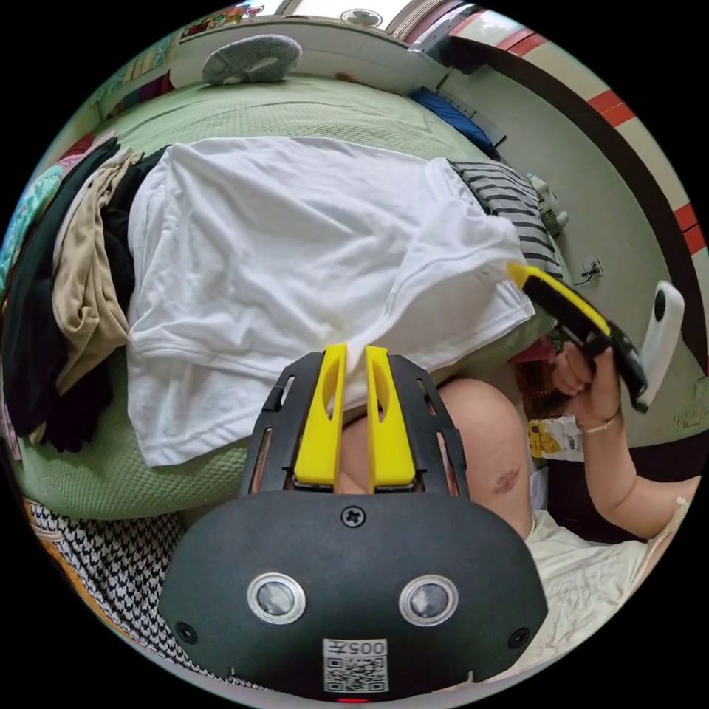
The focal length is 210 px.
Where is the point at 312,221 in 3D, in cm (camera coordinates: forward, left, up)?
(18.0, 4.5, 14.0)

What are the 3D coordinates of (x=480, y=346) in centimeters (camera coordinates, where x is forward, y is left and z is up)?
(26.0, -17.3, 1.9)

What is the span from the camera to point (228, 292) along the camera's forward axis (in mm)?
156

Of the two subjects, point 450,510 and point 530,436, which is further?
point 530,436

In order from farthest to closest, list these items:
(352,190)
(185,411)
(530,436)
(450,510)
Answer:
(530,436) > (352,190) > (185,411) > (450,510)

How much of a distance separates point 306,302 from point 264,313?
38 mm

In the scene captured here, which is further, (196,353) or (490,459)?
(490,459)

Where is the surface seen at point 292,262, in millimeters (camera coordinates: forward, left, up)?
(179, 62, 93)

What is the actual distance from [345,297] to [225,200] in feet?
0.530

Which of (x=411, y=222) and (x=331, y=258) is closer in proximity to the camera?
(x=331, y=258)

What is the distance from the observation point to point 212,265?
147 millimetres

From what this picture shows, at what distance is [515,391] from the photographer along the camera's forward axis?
1022 millimetres

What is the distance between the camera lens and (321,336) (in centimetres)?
18.0

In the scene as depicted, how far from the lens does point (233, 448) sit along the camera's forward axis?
0.512 ft

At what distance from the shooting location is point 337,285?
0.190m

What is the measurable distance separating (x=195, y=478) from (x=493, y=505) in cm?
31.5

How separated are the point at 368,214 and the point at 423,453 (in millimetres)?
252

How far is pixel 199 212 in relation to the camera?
13.2 centimetres

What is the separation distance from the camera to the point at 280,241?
0.176 m

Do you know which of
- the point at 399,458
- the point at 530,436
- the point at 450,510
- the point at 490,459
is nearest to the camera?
the point at 450,510

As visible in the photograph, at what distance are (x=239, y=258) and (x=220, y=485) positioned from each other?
0.216 m

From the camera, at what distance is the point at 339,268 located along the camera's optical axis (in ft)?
0.632

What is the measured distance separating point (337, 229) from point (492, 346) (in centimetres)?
27.7
